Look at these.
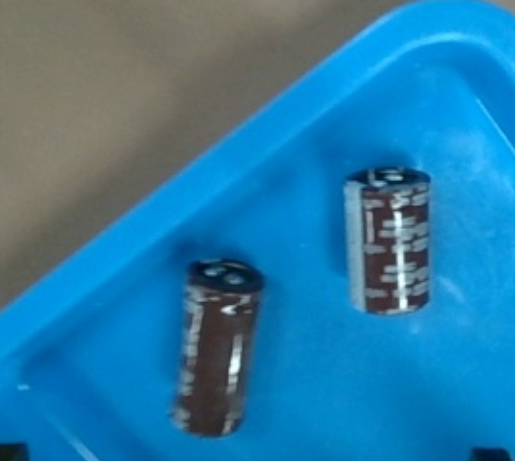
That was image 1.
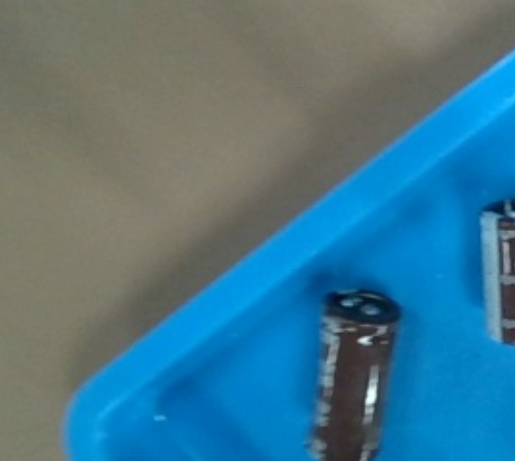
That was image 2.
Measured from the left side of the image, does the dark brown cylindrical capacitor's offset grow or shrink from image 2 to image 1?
shrink
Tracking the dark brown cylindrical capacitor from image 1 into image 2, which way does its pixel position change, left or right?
right
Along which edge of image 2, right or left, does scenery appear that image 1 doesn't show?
left
